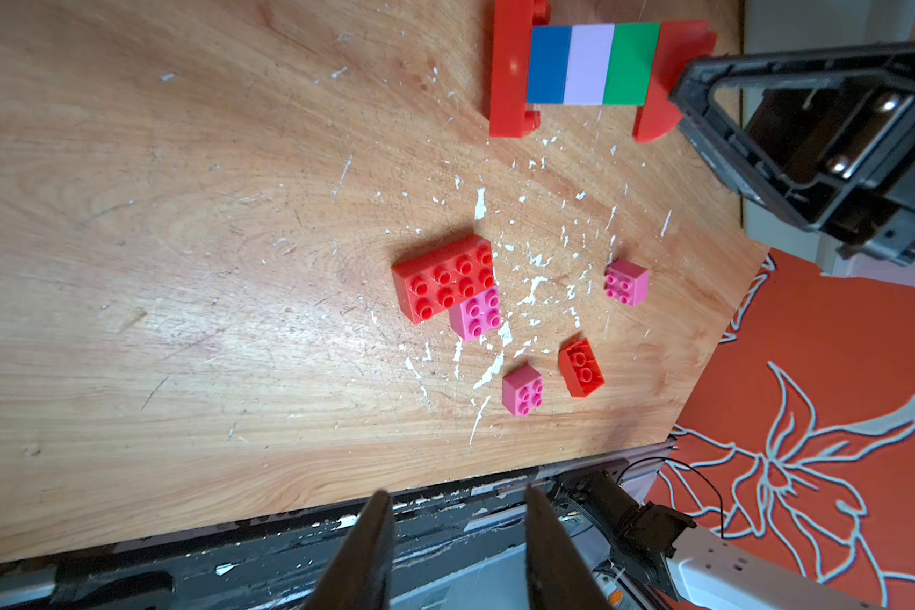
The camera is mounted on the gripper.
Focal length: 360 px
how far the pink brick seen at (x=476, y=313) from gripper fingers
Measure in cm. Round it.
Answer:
15 centimetres
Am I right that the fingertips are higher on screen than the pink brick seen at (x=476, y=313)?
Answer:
no
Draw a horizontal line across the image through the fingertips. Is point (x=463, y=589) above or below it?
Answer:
below
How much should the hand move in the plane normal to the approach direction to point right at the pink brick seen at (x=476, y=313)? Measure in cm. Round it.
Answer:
2 centimetres right / 3 centimetres down
